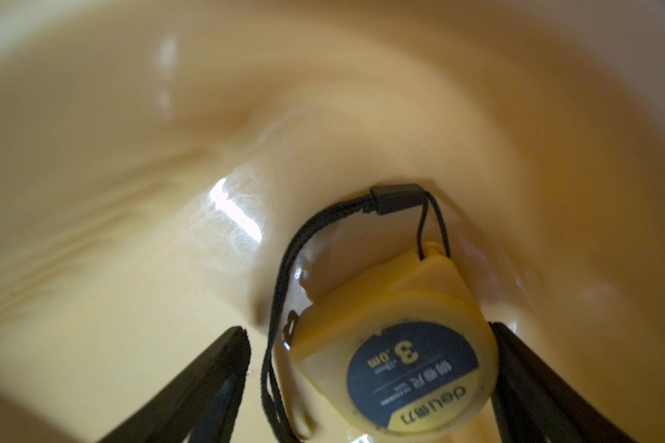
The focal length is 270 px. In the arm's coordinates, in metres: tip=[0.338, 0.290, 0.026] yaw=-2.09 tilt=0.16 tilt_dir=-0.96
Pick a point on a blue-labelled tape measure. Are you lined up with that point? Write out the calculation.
Blue-labelled tape measure: pixel (400, 356)
Where the gripper would land: (365, 349)
Gap right in the picture ≈ 0.009 m
Gap up in the picture ≈ 0.010 m (as if seen from straight overhead; perspective puts the point's pixel below the landing spot)
Picture right, in the arm's axes = (cos(yaw), sin(yaw)) = (cos(-2.09), sin(-2.09)) = (-0.496, -0.868)
Picture up, in the arm's axes = (-sin(yaw), cos(yaw)) = (0.868, -0.496)
Move = gap right · picture right + gap up · picture up = 0.009 · (-0.496, -0.868) + 0.010 · (0.868, -0.496) = (0.004, -0.013) m
New position = tip + move = (0.338, 0.290) + (0.004, -0.013) = (0.342, 0.277) m
Distance to move = √(0.004² + (-0.013)²) = 0.014 m
Lined up (within 0.02 m)? 0.014 < 0.02, so yes
